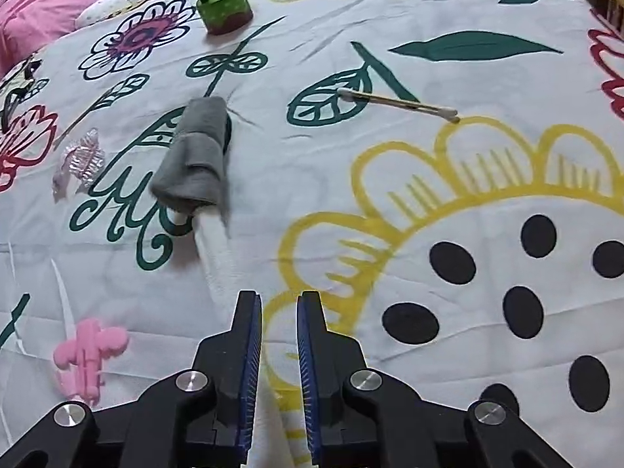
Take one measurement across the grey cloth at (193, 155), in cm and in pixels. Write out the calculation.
True span ≈ 3.2 cm
Opposite edges: (164, 155), (227, 157)
Apparent span = √((227 − 164)² + (157 − 155)²) = 63 px
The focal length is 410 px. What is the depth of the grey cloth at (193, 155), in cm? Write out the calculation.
Depth = focal length × true span ÷ apparent span = 410 × 3.2 ÷ 63 = 20.8 cm
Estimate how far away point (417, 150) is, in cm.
18.6
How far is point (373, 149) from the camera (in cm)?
19.5
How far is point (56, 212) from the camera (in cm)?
24.0
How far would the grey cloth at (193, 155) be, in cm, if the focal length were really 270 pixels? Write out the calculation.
Depth = focal length × true span ÷ apparent span = 270 × 3.2 ÷ 63 = 13.7 cm
